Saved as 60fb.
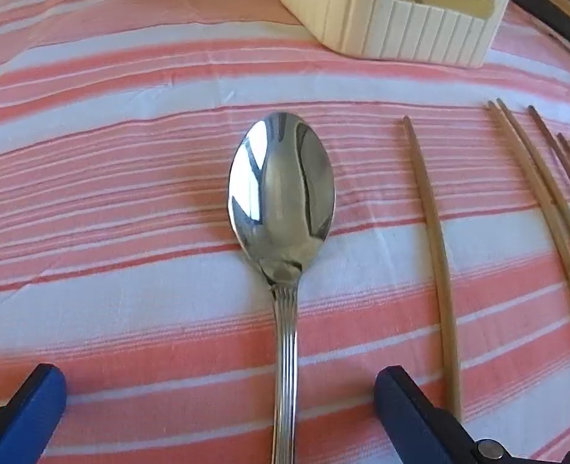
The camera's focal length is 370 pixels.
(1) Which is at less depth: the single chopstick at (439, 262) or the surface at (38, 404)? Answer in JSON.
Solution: {"answer": "surface at (38, 404)"}
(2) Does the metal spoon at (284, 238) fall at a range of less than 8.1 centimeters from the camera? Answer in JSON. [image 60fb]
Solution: {"answer": false}
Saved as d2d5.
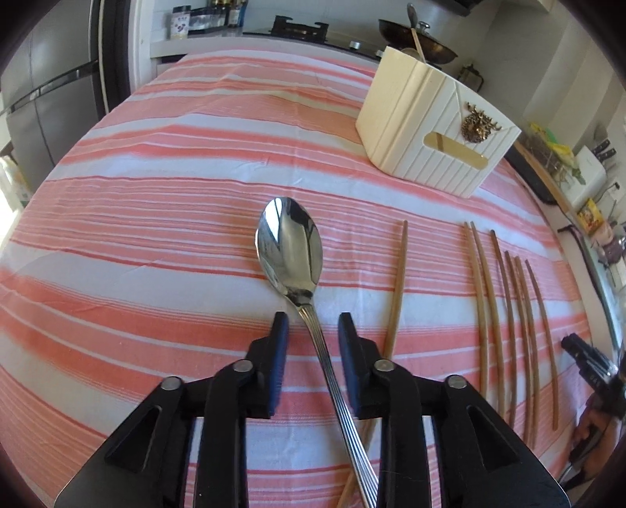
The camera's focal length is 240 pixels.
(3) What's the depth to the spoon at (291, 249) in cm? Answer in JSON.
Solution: {"answer_cm": 13.5}
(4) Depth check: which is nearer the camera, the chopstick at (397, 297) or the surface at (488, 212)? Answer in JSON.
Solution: {"answer": "chopstick at (397, 297)"}
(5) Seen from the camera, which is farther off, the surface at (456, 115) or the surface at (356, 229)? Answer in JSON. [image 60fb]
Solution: {"answer": "surface at (456, 115)"}
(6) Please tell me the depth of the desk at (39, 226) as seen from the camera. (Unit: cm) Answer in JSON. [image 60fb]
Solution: {"answer_cm": 12.6}
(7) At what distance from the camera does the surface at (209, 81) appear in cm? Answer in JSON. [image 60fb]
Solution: {"answer_cm": 19.1}
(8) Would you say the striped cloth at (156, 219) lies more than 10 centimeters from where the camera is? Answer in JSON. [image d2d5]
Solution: {"answer": true}
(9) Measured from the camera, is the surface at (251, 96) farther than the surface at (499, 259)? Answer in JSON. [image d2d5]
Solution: {"answer": true}
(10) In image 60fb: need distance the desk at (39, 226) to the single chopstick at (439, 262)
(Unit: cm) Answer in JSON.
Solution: {"answer_cm": 16.2}
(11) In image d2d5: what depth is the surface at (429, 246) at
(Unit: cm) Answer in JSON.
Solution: {"answer_cm": 18.9}
